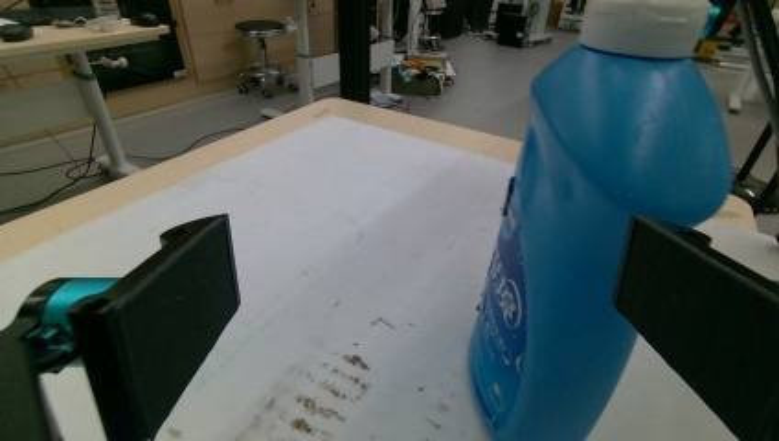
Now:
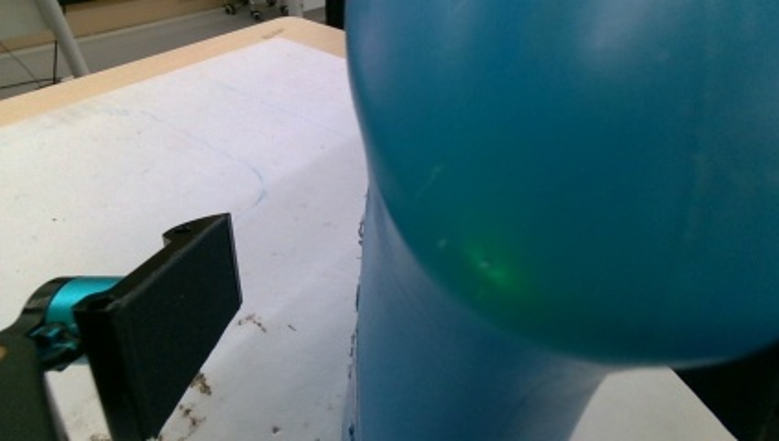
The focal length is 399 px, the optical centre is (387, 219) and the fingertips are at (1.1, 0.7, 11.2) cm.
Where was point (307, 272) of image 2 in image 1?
[412, 288]
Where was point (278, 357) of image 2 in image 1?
[408, 344]
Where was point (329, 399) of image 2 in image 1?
[452, 369]
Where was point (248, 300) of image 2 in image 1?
[374, 308]
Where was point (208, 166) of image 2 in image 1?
[312, 217]
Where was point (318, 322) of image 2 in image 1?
[431, 320]
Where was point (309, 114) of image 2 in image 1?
[377, 175]
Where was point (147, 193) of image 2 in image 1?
[273, 239]
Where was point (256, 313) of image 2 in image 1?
[383, 316]
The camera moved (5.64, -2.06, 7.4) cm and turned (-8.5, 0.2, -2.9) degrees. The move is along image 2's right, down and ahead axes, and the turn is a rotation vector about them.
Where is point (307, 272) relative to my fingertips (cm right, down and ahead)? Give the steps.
Same point in image 1: (412, 288)
Lens distortion: small
With the camera's turn undone = (412, 288) rotated by (8.5, -0.2, 2.9) degrees = (408, 229)
Shift in x = 408 - 307 = 101 px
Pixels from centre = 408 - 387 = 21 px
Depth = (focal length * move right - pixels from centre * move ahead) / shift = (399 * 5.64 - 21 * 7.4) / 101 = (2250.36 - 155.4) / 101 = 2094.96 / 101 = 20.7 cm
Right of the camera = (x - centre x) * depth / focal length = (307 - 387) * 20.7 / 399 = -4.2 cm
Down from the camera = (y - centre y) * depth / focal length = (272 - 219) * 20.7 / 399 = 2.7 cm
From the fingertips = (right, down, depth) - fingertips = (-4.2, 2.7, 20.7) - (1.1, 0.7, 11.2) = (-5.3, 2.0, 9.5) cm
Between the fingers? no
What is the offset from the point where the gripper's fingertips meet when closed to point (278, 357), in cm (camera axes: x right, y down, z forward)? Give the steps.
Same point in image 1: (408, 344)
Lens distortion: small
With the camera's turn undone = (408, 344) rotated by (8.5, -0.2, 2.9) degrees = (401, 282)
Shift in x = 401 - 278 = 123 px
Pixels from centre = 401 - 387 = 14 px
Depth = (focal length * move right - pixels from centre * move ahead) / shift = (399 * 5.64 - 14 * 7.4) / 123 = (2250.36 - 103.6) / 123 = 2146.76 / 123 = 17.5 cm
Right of the camera = (x - centre x) * depth / focal length = (278 - 387) * 17.5 / 399 = -4.8 cm
Down from the camera = (y - centre y) * depth / focal length = (357 - 219) * 17.5 / 399 = 6.1 cm
From the fingertips = (right, down, depth) - fingertips = (-4.8, 6.1, 17.5) - (1.1, 0.7, 11.2) = (-5.9, 5.4, 6.3) cm
Between the fingers? no
